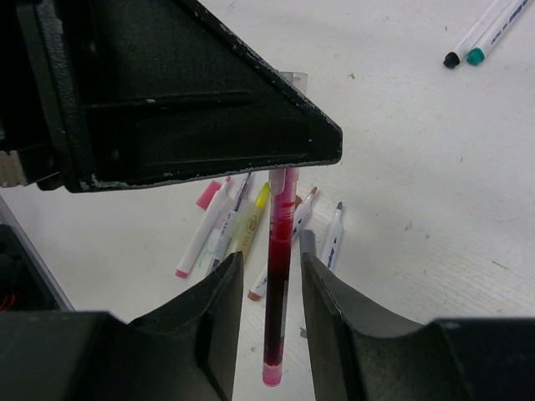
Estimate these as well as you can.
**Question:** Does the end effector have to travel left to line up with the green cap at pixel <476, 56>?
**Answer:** no

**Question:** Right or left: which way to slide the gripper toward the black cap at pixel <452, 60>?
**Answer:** right

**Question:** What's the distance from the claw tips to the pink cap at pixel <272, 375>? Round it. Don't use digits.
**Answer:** six centimetres

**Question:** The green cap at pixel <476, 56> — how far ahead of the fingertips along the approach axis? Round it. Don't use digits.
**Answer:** eighteen centimetres

